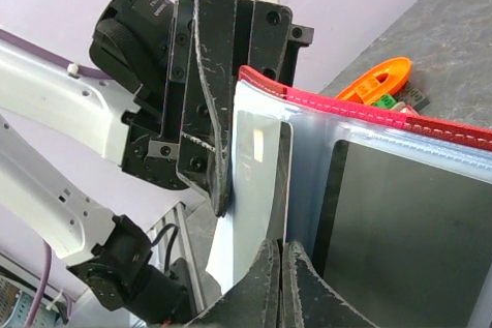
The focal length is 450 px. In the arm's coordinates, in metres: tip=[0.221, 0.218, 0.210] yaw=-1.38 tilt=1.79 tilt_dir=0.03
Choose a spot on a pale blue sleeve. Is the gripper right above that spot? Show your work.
Pale blue sleeve: pixel (249, 206)
Spot straight below the gripper: below the picture
Gap right in the picture ≈ -0.015 m
Gap up in the picture ≈ 0.030 m
Picture right, in the arm's axes = (cos(yaw), sin(yaw)) = (cos(-1.38), sin(-1.38)) = (0.190, -0.982)
Picture up, in the arm's axes = (-sin(yaw), cos(yaw)) = (0.982, 0.190)
Move = gap right × picture right + gap up × picture up = -0.015 × (0.190, -0.982) + 0.030 × (0.982, 0.190) = (0.027, 0.020) m
New position = tip + move = (0.221, 0.218) + (0.027, 0.020) = (0.248, 0.238) m
Length of the move = √(0.027² + 0.020²) = 0.034 m
Lined up (within 0.02 m)? 0.034 ≥ 0.02, so no
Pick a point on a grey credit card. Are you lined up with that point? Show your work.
Grey credit card: pixel (416, 233)
Spot straight below the gripper: below the picture
Gap right in the picture ≈ 0.040 m
Gap up in the picture ≈ -0.009 m (measured parallel to the ground, though from here the point appears above the landing spot)
Picture right, in the arm's axes = (cos(yaw), sin(yaw)) = (cos(-1.38), sin(-1.38)) = (0.190, -0.982)
Picture up, in the arm's axes = (-sin(yaw), cos(yaw)) = (0.982, 0.190)
Move = gap right × picture right + gap up × picture up = 0.040 × (0.190, -0.982) + (-0.009) × (0.982, 0.190) = (-0.001, -0.041) m
New position = tip + move = (0.221, 0.218) + (-0.001, -0.041) = (0.220, 0.177) m
Length of the move = √((-0.001)² + (-0.041)²) = 0.041 m
Lined up (within 0.02 m)? 0.041 ≥ 0.02, so no
